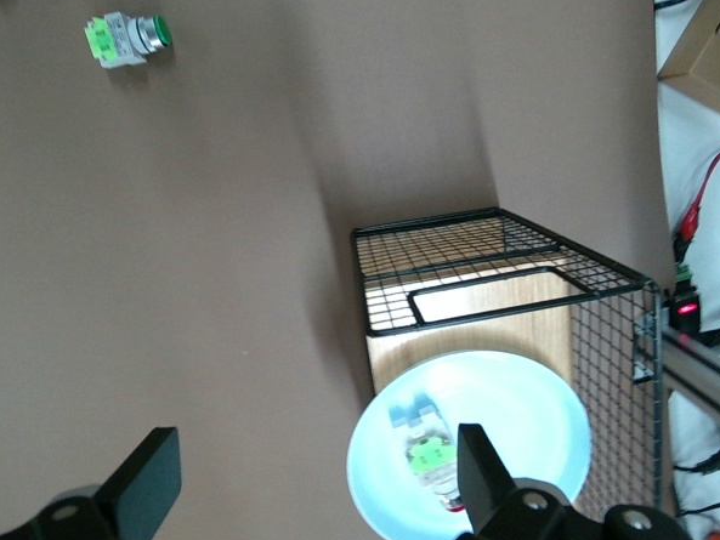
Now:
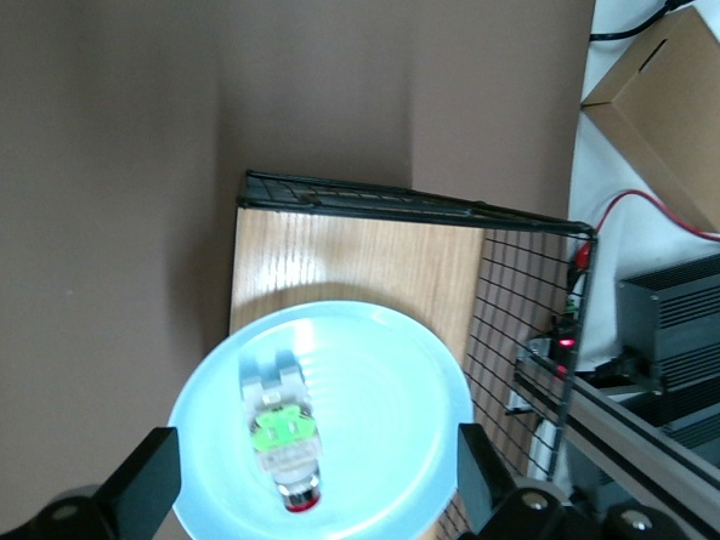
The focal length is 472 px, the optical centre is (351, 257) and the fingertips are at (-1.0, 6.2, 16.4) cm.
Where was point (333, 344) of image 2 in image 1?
[457, 381]
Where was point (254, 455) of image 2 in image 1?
[414, 476]
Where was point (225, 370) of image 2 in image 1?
[379, 418]
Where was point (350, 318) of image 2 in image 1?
[467, 359]
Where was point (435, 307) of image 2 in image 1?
[536, 335]
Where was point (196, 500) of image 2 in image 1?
[379, 508]
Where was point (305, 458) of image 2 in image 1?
[452, 473]
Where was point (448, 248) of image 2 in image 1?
[537, 285]
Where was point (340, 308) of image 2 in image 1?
[457, 357]
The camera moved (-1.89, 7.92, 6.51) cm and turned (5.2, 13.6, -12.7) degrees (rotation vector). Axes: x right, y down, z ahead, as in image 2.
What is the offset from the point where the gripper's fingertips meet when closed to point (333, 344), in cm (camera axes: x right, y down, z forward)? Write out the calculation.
Match in image 1: (457, 381)
Lens distortion: small
Without the rotation = (457, 381) rotated by (-5.2, -13.6, 12.7) degrees = (311, 434)
Disparity in y = 434 - 344 = 90 px
Pixels from centre = 434 - 257 = 177 px
Depth = (focal length * move down - pixels from centre * move ahead) / disparity = (472 * 7.92 - 177 * 6.51) / 90 = (3738.24 - 1152.27) / 90 = 2585.97 / 90 = 28.7 cm
Right of the camera = (x - centre x) * depth / focal length = (333 - 351) * 28.7 / 472 = -1.1 cm
Down from the camera = (y - centre y) * depth / focal length = (344 - 257) * 28.7 / 472 = 5.3 cm
From the fingertips = (right, down, depth) - fingertips = (-1.1, 5.3, 28.7) - (-1.0, 6.2, 16.4) = (-0.1, -0.9, 12.3) cm
Is that point where the fingertips would close? no
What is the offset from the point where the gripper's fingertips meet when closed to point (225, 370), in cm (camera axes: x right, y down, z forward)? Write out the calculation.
Match in image 1: (379, 418)
Lens distortion: small
Without the rotation = (379, 418) rotated by (-5.2, -13.6, 12.7) degrees = (222, 461)
Disparity in y = 461 - 370 = 91 px
Pixels from centre = 461 - 257 = 204 px
Depth = (focal length * move down - pixels from centre * move ahead) / disparity = (472 * 7.92 - 204 * 6.51) / 91 = (3738.24 - 1328.04) / 91 = 2410.2 / 91 = 26.5 cm
Right of the camera = (x - centre x) * depth / focal length = (225 - 351) * 26.5 / 472 = -7.1 cm
Down from the camera = (y - centre y) * depth / focal length = (370 - 257) * 26.5 / 472 = 6.3 cm
From the fingertips = (right, down, depth) - fingertips = (-7.1, 6.3, 26.5) - (-1.0, 6.2, 16.4) = (-6.1, 0.1, 10.1) cm
Is that point where the fingertips would close? no
